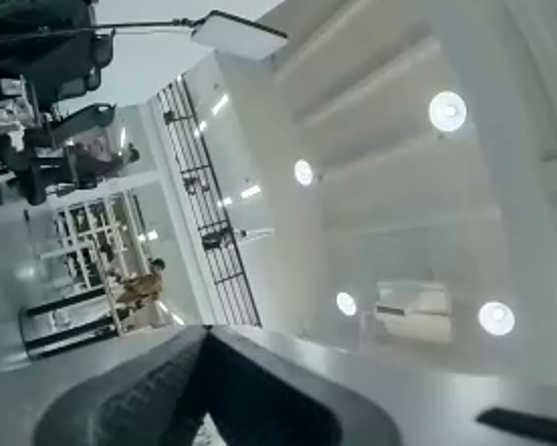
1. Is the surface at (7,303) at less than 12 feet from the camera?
yes
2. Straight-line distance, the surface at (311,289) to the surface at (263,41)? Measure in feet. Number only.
20.9
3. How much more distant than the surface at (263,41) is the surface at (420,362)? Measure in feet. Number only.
13.9
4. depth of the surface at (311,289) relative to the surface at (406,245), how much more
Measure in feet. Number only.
5.3
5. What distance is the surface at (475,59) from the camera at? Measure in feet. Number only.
4.3
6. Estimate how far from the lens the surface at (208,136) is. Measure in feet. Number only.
21.0
